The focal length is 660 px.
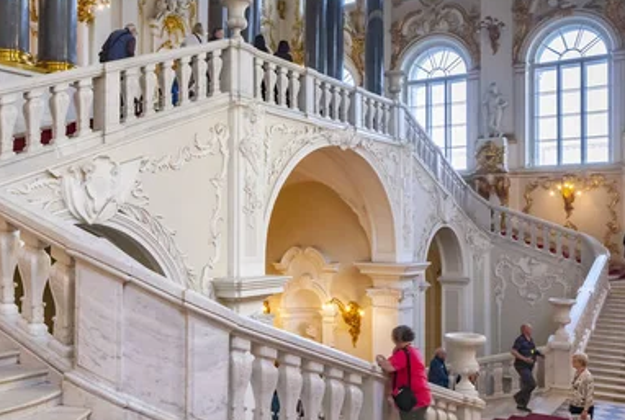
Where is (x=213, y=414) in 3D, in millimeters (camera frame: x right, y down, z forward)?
(-565, 1160, 3780)

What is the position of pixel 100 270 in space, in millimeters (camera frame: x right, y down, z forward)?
(-1174, 335, 3616)

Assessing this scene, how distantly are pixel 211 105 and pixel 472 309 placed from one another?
10.2 meters

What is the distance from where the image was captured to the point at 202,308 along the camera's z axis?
365 cm

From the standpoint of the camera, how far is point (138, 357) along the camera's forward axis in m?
3.69

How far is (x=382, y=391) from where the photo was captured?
5499mm

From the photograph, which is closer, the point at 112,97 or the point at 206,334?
the point at 206,334

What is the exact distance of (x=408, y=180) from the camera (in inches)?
538

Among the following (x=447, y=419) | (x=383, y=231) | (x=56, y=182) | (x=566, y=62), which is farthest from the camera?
(x=566, y=62)

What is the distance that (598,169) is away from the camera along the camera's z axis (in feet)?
64.3

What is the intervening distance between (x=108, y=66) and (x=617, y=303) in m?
12.8

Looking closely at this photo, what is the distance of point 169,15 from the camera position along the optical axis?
17835 mm

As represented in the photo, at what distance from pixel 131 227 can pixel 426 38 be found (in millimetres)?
17415

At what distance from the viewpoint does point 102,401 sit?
3614 mm

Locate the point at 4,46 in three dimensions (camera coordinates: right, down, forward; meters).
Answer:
(-4.34, -2.30, 9.00)

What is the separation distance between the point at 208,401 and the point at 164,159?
14.2 ft

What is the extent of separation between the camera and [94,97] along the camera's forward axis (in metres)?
6.84

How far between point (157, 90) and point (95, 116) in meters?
1.34

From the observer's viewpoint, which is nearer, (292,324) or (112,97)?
(112,97)

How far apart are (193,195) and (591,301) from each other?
31.5ft

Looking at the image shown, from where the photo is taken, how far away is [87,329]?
3666 millimetres

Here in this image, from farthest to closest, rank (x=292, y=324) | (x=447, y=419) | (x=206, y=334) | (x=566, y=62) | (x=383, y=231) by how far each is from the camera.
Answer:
(x=566, y=62) → (x=292, y=324) → (x=383, y=231) → (x=447, y=419) → (x=206, y=334)

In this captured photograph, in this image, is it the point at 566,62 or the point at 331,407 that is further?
the point at 566,62
